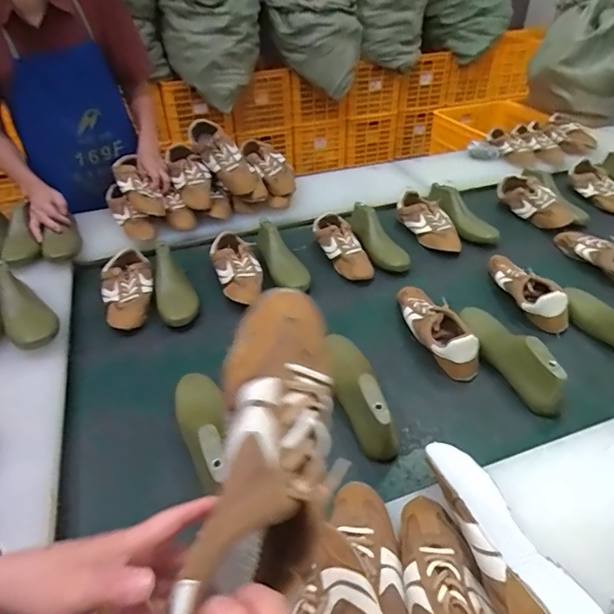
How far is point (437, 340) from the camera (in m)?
0.886
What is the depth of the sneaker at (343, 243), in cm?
116.2
